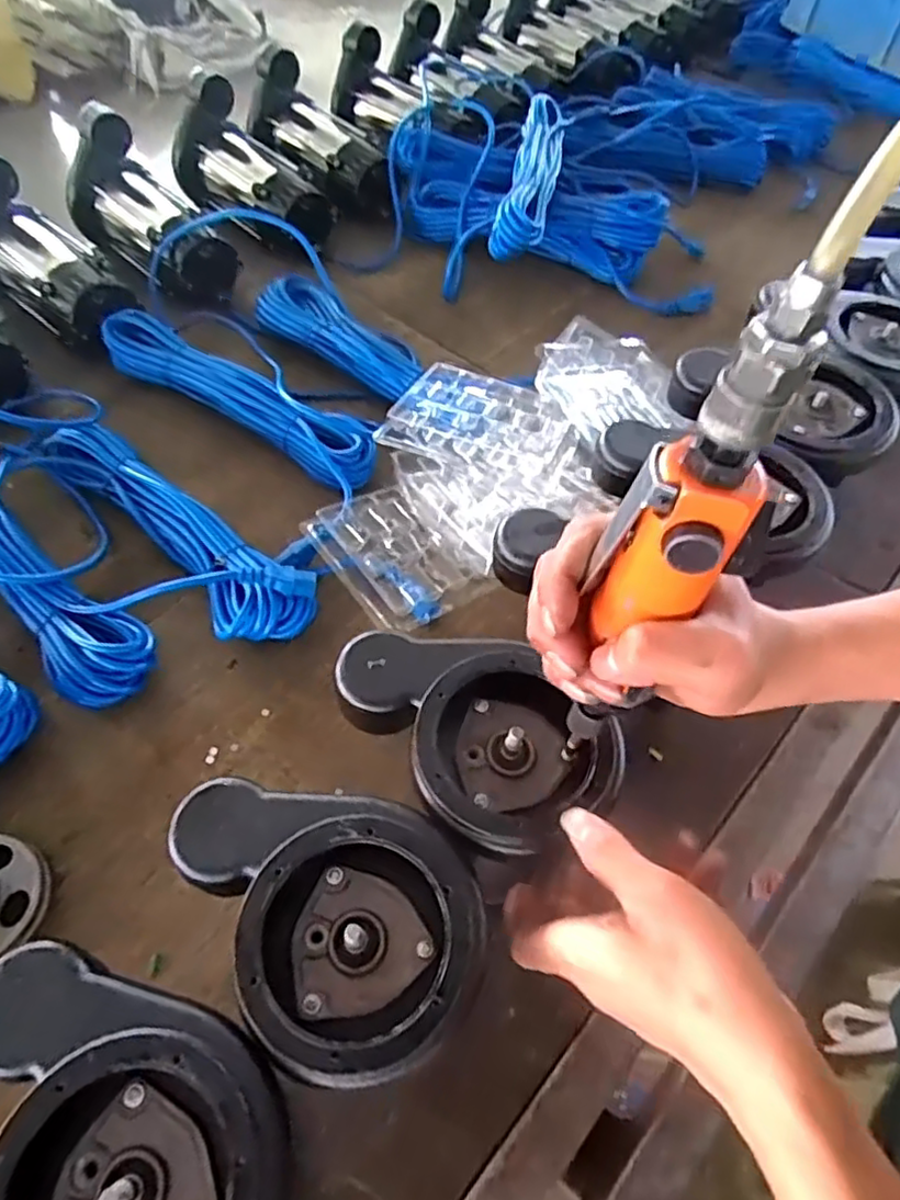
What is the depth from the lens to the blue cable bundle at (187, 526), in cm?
66.8
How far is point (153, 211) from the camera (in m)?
0.836
